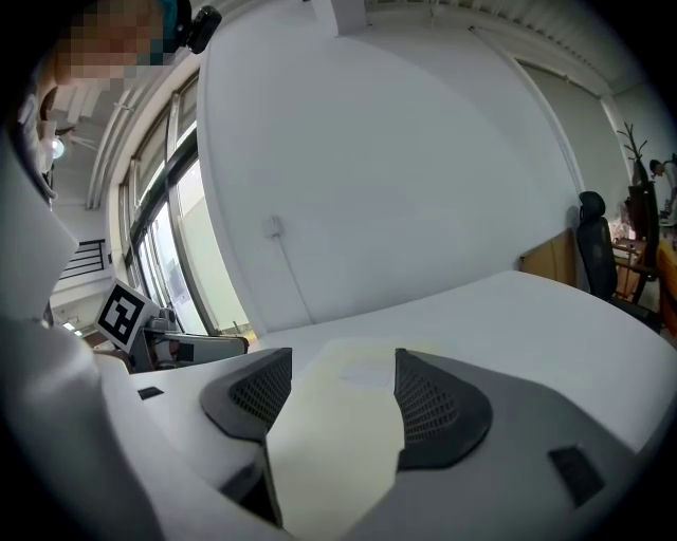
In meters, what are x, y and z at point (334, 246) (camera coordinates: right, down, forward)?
(-0.023, -0.101, 0.668)

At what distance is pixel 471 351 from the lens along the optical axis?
22.8 cm

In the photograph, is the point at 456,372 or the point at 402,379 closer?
the point at 456,372

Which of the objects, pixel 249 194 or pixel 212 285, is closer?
pixel 249 194

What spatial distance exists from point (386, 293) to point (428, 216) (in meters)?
0.36

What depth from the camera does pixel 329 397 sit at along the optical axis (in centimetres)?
20.9

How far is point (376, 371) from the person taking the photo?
0.23 m

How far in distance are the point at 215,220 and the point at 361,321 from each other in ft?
3.04

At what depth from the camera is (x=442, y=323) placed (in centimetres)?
35.2

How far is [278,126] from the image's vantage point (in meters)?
0.60

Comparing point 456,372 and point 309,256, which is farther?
point 309,256

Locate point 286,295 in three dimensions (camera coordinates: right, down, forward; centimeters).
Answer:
(-26.5, 12.1, 75.3)

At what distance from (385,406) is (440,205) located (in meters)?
0.69

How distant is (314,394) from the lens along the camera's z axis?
0.22 metres

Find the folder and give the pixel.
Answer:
(339, 424)

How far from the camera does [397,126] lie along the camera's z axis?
1.726 ft

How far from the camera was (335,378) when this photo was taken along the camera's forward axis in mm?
247

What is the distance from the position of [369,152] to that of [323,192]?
26.1cm
